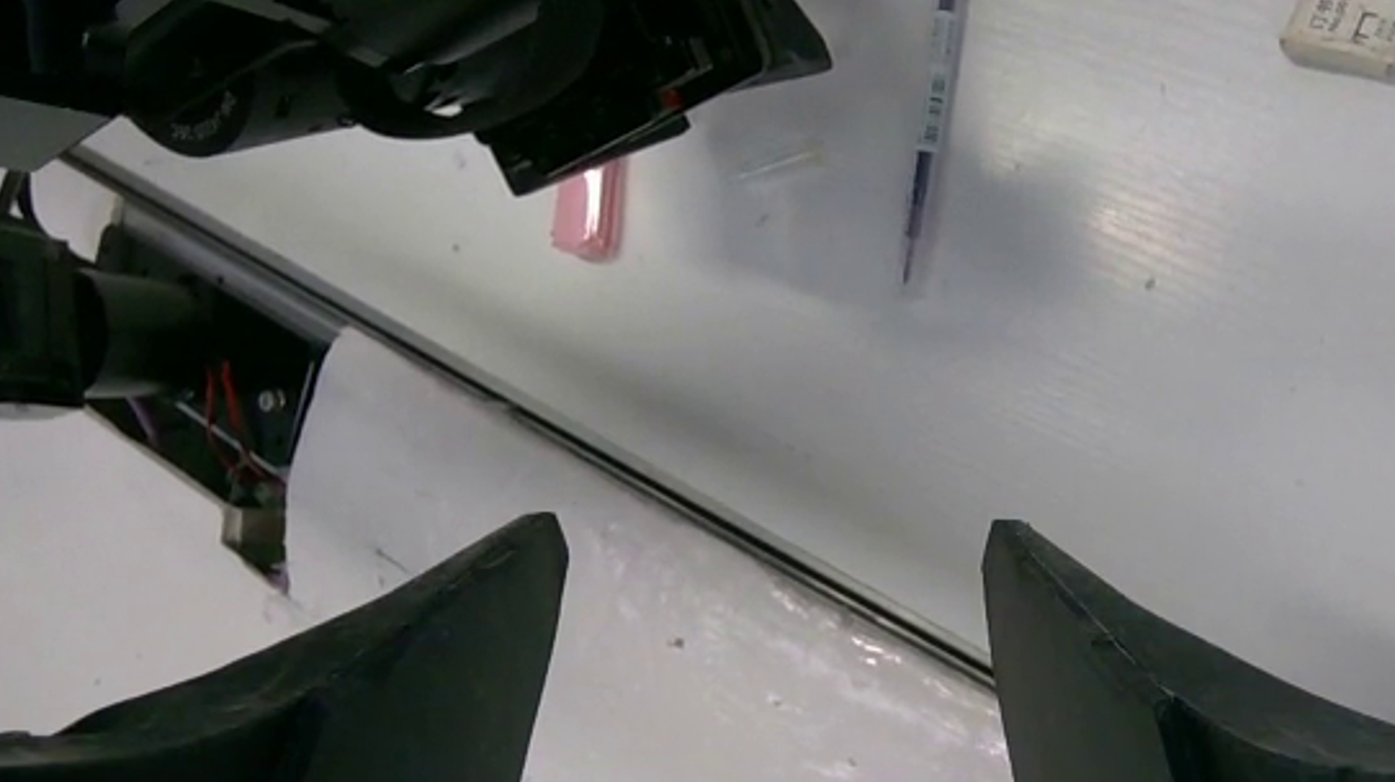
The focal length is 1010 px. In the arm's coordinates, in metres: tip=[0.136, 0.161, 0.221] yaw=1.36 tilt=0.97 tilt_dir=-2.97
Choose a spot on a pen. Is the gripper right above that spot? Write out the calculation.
Pen: pixel (948, 9)
Spot straight below the gripper: (1098, 469)
Offset right in the picture ≈ -0.049 m
Offset up in the picture ≈ 0.158 m
Picture right, in the arm's axes = (cos(yaw), sin(yaw)) = (cos(1.36), sin(1.36)) = (0.209, 0.978)
Picture up, in the arm's axes = (-sin(yaw), cos(yaw)) = (-0.978, 0.209)
Move = offset right * picture right + offset up * picture up = -0.049 * (0.209, 0.978) + 0.158 * (-0.978, 0.209) = (-0.165, -0.015) m
New position = tip + move = (0.136, 0.161) + (-0.165, -0.015) = (-0.029, 0.146) m
Distance to move = sqrt((-0.165)^2 + (-0.015)^2) = 0.166 m
Lined up (within 0.02 m)? 0.166 >= 0.02, so no
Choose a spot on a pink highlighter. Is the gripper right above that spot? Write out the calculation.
Pink highlighter: pixel (588, 227)
Spot straight below the gripper: (1098, 469)
Offset right in the picture ≈ -0.201 m
Offset up in the picture ≈ 0.094 m
Picture right, in the arm's axes = (cos(yaw), sin(yaw)) = (cos(1.36), sin(1.36)) = (0.209, 0.978)
Picture up, in the arm's axes = (-sin(yaw), cos(yaw)) = (-0.978, 0.209)
Move = offset right * picture right + offset up * picture up = -0.201 * (0.209, 0.978) + 0.094 * (-0.978, 0.209) = (-0.134, -0.177) m
New position = tip + move = (0.136, 0.161) + (-0.134, -0.177) = (0.002, -0.016) m
Distance to move = sqrt((-0.134)^2 + (-0.177)^2) = 0.222 m
Lined up (within 0.02 m)? 0.222 >= 0.02, so no
